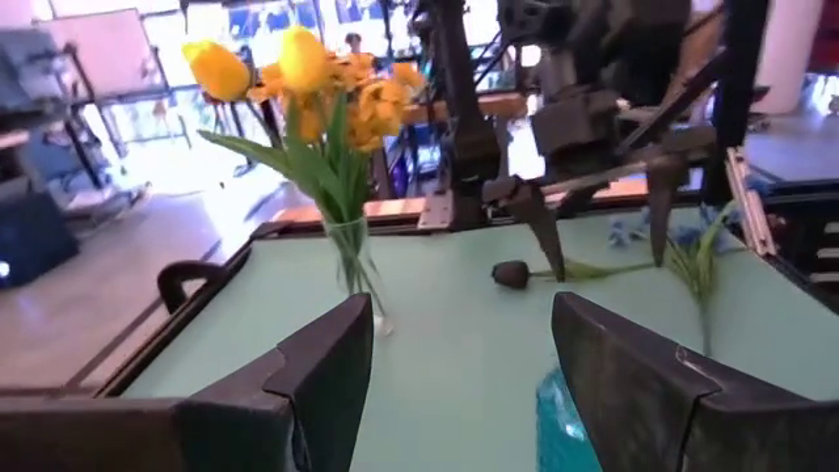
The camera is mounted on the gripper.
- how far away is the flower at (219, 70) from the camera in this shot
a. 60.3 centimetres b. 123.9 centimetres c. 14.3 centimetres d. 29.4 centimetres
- d.
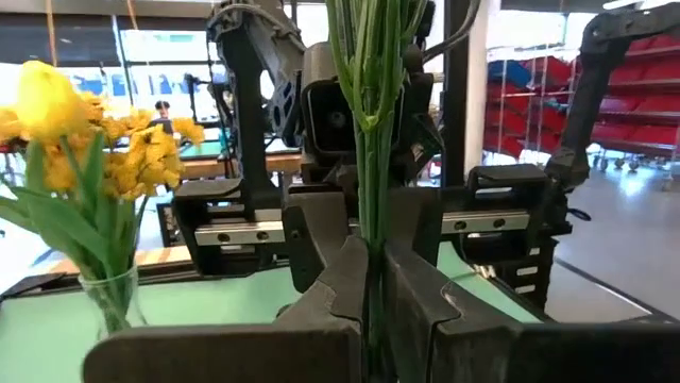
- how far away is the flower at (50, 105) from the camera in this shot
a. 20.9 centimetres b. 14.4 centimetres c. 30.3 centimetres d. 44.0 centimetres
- a.
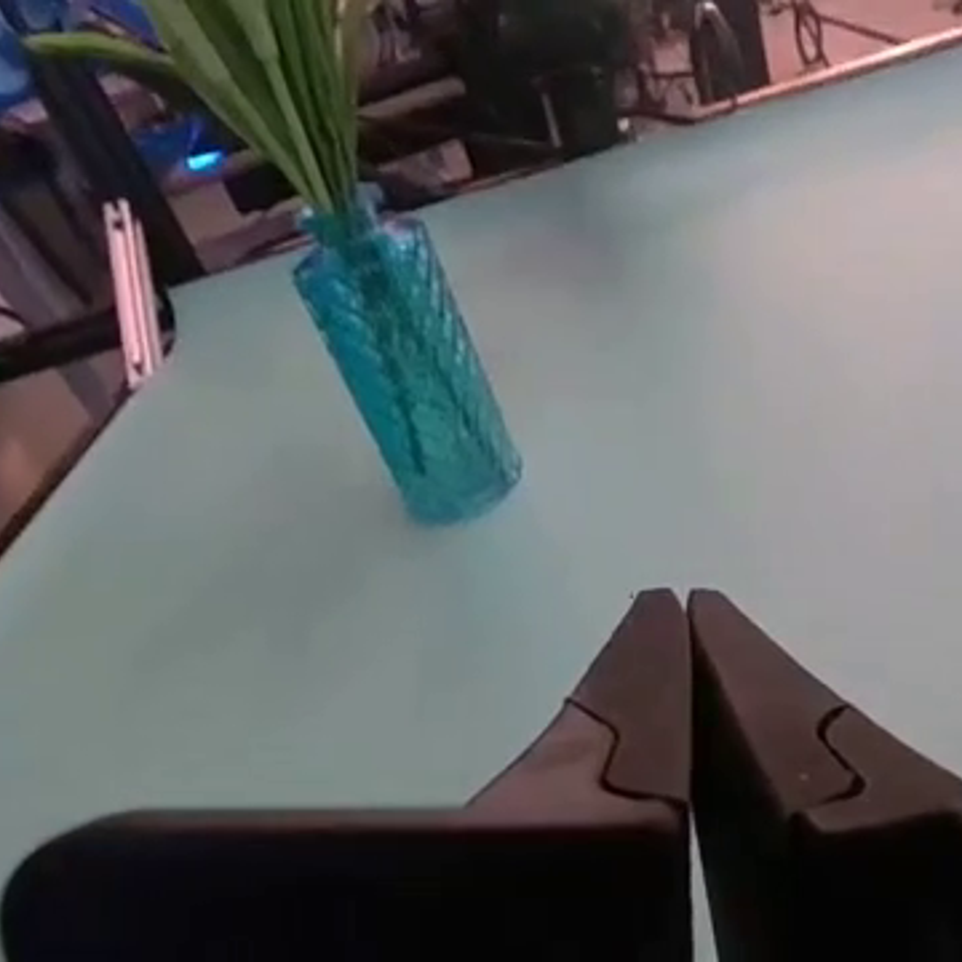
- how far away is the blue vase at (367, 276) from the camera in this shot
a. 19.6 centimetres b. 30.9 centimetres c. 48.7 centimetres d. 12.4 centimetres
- b.
